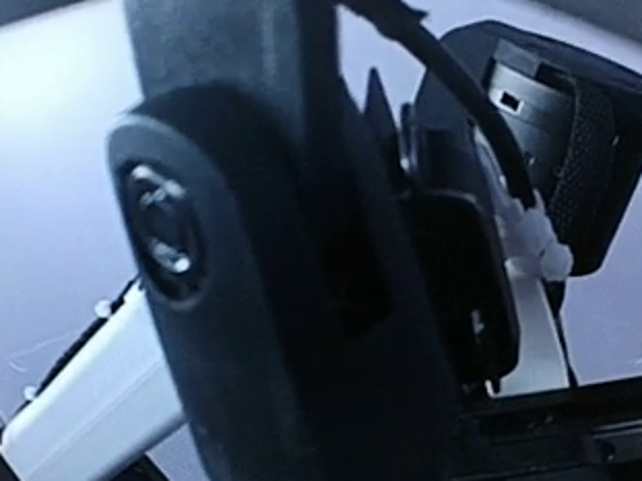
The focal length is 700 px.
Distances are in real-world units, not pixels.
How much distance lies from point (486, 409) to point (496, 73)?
0.090 meters

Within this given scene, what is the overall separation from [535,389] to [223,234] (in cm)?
12.5

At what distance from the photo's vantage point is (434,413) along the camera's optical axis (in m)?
0.063

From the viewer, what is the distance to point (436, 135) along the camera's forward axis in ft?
0.290

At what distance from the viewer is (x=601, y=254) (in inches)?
7.60

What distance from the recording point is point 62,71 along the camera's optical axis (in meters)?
0.549

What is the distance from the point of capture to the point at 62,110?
55.5 centimetres

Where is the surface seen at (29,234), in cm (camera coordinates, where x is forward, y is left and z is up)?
(57.4, 25.3, 0.6)

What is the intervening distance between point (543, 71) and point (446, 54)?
0.084m

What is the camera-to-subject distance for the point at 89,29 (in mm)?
541

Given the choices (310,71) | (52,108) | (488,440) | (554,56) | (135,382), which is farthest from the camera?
(52,108)

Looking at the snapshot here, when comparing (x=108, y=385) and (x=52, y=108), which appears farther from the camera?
(x=52, y=108)

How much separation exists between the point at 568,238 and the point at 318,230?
5.79 inches

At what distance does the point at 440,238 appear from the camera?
0.092m

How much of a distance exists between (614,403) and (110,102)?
1.626 feet

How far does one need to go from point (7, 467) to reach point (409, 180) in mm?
331

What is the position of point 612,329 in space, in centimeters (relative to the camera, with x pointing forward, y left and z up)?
(52.8, -23.4, -7.2)

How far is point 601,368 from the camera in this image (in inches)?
21.03

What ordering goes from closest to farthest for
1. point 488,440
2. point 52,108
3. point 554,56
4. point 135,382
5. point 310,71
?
point 310,71, point 488,440, point 554,56, point 135,382, point 52,108

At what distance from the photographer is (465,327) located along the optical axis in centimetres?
10.8

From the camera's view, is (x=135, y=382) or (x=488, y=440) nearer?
(x=488, y=440)

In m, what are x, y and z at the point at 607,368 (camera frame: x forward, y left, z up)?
(0.533, -0.233, -0.105)

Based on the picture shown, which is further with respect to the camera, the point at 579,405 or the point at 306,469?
the point at 579,405
